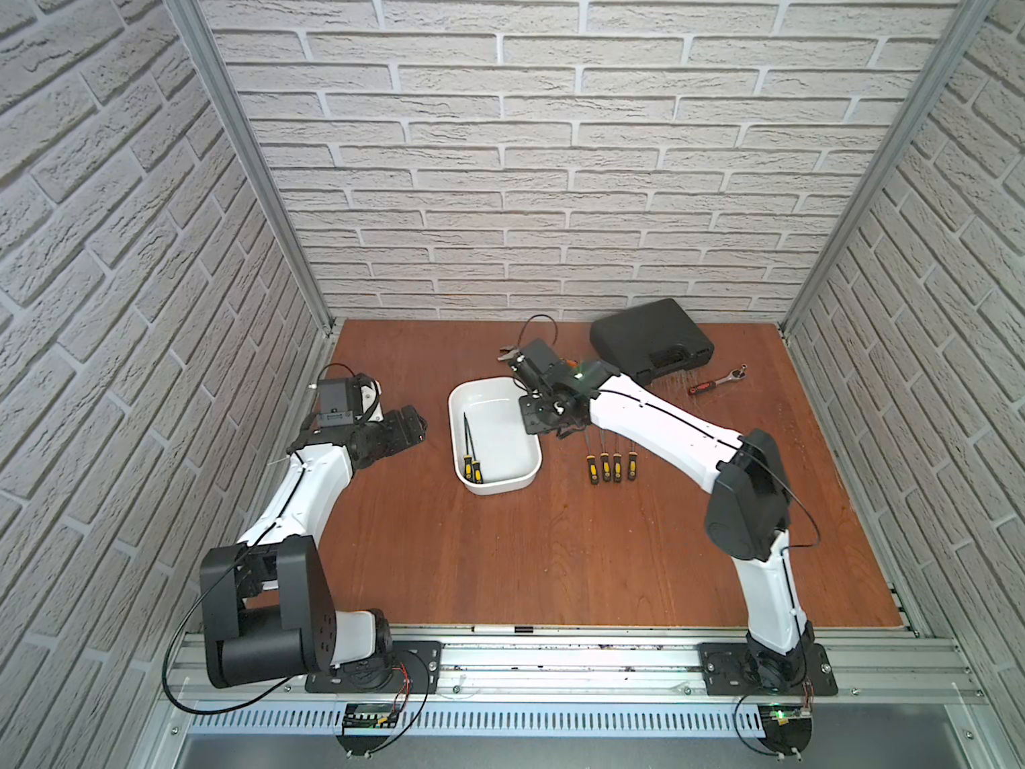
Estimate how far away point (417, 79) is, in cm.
83.2
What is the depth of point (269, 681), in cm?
44.5
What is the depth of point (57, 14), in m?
0.546
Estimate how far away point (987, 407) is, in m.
0.718
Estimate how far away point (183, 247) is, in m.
0.757
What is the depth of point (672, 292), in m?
1.205
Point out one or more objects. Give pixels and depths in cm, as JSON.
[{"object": "aluminium front rail frame", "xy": [575, 688], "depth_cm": 75.0}, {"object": "black plastic tool case", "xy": [667, 339], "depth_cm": 114.8}, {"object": "red handled ratchet wrench", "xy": [737, 374], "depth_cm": 111.5}]
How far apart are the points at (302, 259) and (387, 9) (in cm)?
55.0
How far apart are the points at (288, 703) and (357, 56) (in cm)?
102.3
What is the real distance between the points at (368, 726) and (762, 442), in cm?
70.0
